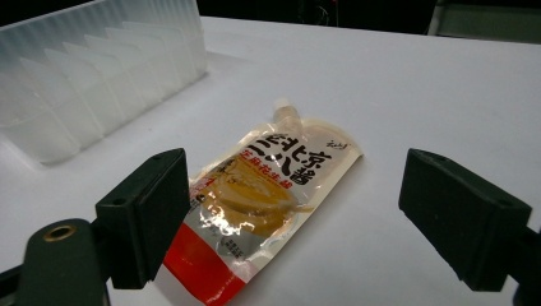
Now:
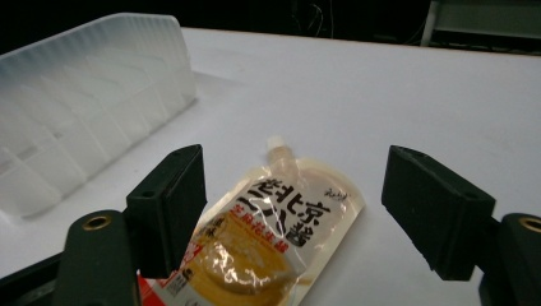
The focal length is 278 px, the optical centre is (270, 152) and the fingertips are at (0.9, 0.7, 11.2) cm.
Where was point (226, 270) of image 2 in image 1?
[236, 197]
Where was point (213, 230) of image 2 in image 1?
[224, 167]
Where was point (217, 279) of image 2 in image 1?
[228, 203]
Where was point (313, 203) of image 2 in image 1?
[315, 152]
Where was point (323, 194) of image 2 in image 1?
[325, 145]
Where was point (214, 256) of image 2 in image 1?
[225, 186]
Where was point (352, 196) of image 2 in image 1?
[352, 146]
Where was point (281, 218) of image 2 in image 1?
[286, 163]
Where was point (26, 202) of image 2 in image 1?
[45, 150]
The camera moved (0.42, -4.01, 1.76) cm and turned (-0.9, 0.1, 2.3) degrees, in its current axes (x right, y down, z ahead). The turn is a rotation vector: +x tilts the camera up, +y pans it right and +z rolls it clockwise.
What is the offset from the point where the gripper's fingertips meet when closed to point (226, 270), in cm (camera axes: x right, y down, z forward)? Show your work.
Same point in image 1: (236, 197)
Lens distortion: small
Without the rotation = (236, 197) rotated by (0.9, -0.1, -2.3) degrees = (237, 194)
Parallax in y = 194 - 270 = -76 px
Pixels from centre = 194 - 152 = 42 px
Depth = (focal length * move down - pixels from centre * move ahead) / parallax = (278 * (-4.01) - 42 * 1.76) / (-76) = (-1114.78 - 73.92) / (-76) = -1188.7 / (-76) = 15.6 cm
Right of the camera = (x - centre x) * depth / focal length = (226 - 270) * 15.6 / 278 = -2.5 cm
Down from the camera = (y - centre y) * depth / focal length = (270 - 152) * 15.6 / 278 = 6.6 cm
Offset = (right, down, depth) - fingertips = (-2.5, 6.6, 15.6) - (0.9, 0.7, 11.2) = (-3.4, 5.9, 4.4) cm
Is that point where the fingertips would close? no
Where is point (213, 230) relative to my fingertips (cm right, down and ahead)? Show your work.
Same point in image 1: (224, 167)
Lens distortion: small
Without the rotation = (224, 167) rotated by (0.9, -0.1, -2.3) degrees = (224, 164)
Parallax in y = 164 - 230 = -66 px
Pixels from centre = 164 - 152 = 12 px
Depth = (focal length * move down - pixels from centre * move ahead) / parallax = (278 * (-4.01) - 12 * 1.76) / (-66) = (-1114.78 - 21.12) / (-66) = -1135.9 / (-66) = 17.2 cm
Right of the camera = (x - centre x) * depth / focal length = (213 - 270) * 17.2 / 278 = -3.5 cm
Down from the camera = (y - centre y) * depth / focal length = (230 - 152) * 17.2 / 278 = 4.8 cm
Offset = (right, down, depth) - fingertips = (-3.5, 4.8, 17.2) - (0.9, 0.7, 11.2) = (-4.4, 4.1, 6.0) cm
Is that point where the fingertips would close? no
